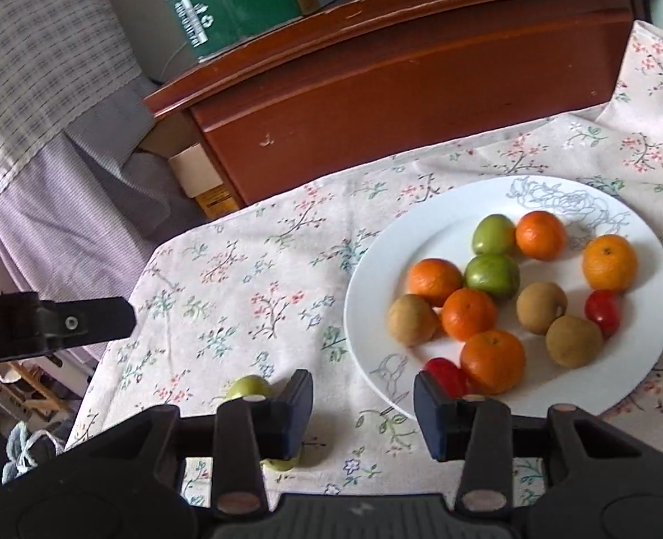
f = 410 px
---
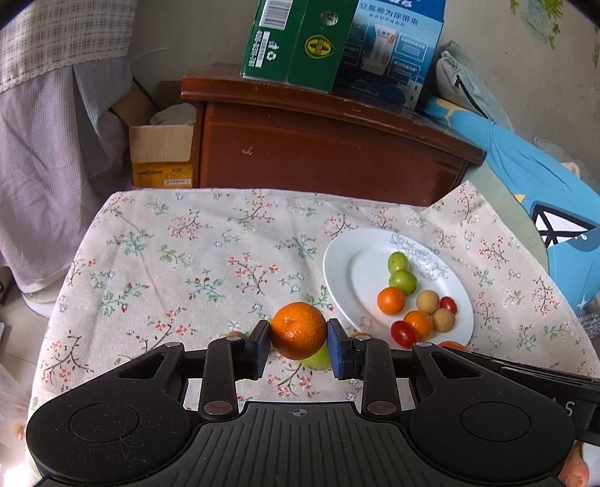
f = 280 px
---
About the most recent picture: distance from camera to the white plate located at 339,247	33.5 cm
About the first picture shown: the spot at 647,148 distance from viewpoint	26.6 cm
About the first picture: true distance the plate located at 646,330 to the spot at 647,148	19.7 cm
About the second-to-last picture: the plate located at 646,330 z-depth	16.7 cm
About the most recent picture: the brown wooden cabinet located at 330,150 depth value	37.3 cm
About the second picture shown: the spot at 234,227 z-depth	33.6 cm
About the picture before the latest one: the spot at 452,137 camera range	36.6 cm
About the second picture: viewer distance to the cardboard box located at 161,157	44.0 cm
